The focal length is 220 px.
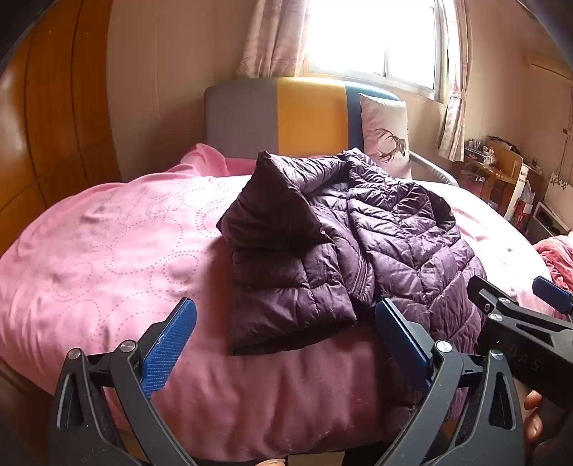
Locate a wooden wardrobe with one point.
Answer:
(53, 125)

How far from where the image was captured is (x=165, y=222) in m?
0.388

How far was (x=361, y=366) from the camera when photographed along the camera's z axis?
0.570 feet

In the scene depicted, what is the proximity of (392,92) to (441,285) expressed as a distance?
1628 millimetres

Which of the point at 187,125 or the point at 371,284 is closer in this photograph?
the point at 371,284

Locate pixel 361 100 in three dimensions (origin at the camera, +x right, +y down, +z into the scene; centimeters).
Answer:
(40.5, -74.6, 97.4)

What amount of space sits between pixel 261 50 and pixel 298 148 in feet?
2.199

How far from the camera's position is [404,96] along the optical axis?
1218mm

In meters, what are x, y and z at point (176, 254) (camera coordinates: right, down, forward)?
(-0.169, 0.023, 0.314)

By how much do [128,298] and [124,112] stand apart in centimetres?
158.5

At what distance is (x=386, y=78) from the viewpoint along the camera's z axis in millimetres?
1175

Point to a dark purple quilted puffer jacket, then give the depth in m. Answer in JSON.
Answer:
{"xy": [343, 236], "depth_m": 0.237}

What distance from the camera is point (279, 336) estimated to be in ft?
0.569

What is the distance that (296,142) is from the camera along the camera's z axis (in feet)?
3.561

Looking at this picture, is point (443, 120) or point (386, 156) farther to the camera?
point (443, 120)

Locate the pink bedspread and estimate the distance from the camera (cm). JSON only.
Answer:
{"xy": [107, 251], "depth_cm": 31.0}

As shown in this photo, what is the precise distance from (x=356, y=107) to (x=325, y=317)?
121.7cm

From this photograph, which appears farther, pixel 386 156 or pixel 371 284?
pixel 386 156

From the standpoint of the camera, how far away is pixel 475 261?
237 mm

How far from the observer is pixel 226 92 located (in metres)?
0.960
